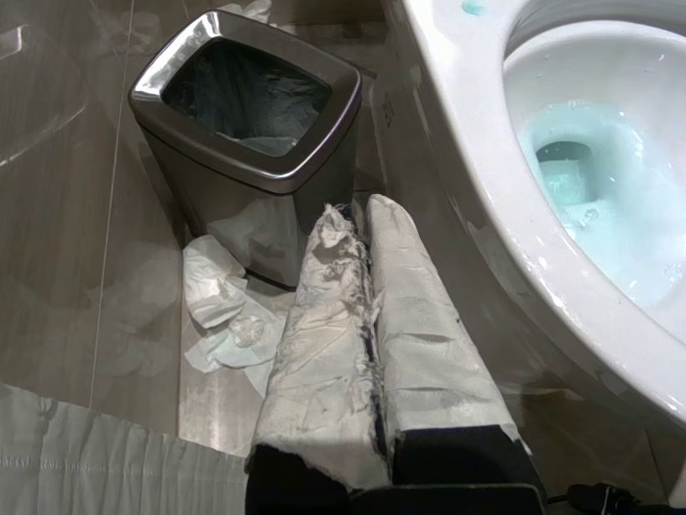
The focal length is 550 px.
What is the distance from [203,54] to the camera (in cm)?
62.5

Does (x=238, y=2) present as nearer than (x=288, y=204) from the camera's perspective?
No

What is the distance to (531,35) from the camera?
0.505 meters

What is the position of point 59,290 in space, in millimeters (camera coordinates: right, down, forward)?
(-212, 24, 396)

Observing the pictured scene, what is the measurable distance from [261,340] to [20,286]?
420mm

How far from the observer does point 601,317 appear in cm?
35.3

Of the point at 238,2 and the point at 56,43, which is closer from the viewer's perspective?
the point at 56,43

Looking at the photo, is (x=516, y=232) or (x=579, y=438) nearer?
(x=516, y=232)

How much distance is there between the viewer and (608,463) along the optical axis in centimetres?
69.7

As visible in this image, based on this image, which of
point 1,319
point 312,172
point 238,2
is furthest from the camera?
point 238,2

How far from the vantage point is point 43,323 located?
0.369 meters

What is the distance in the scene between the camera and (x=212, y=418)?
0.705m

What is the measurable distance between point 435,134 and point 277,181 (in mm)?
171

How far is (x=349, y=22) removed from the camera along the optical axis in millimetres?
1031

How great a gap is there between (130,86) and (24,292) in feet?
1.201

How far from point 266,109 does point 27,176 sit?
1.226 feet

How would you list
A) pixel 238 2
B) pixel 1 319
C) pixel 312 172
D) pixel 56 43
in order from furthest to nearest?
pixel 238 2
pixel 312 172
pixel 56 43
pixel 1 319

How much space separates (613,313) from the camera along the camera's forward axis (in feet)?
1.162

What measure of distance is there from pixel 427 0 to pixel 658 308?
0.352 metres

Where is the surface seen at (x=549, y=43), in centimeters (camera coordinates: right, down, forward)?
(19.3, -20.1, 51.6)

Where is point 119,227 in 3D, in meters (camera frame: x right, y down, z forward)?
(-0.228, -0.032, 0.545)

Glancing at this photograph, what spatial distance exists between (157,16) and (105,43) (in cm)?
26.4

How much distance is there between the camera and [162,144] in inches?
22.59
